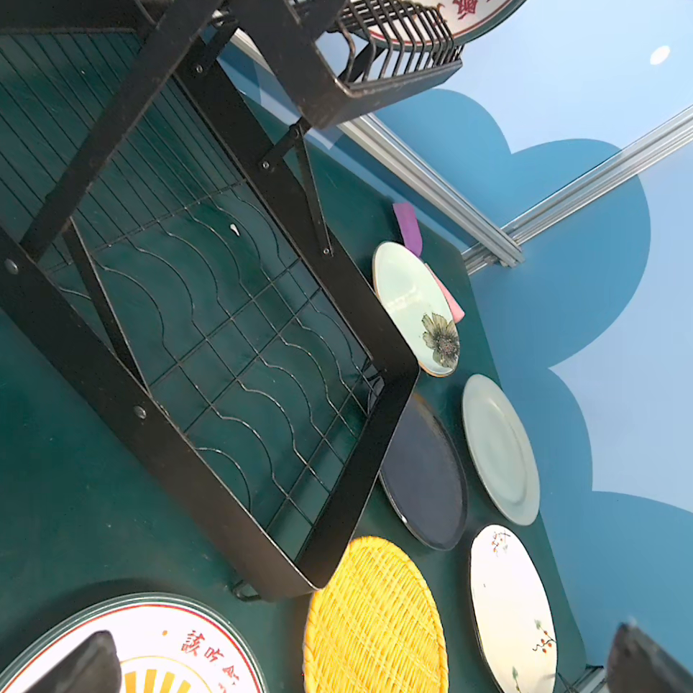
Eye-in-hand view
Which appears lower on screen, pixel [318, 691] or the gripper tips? Pixel [318, 691]
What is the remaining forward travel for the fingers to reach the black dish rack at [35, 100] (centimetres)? Approximately 33.7cm
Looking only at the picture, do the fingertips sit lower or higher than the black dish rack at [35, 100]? Lower
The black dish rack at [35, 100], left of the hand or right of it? Left
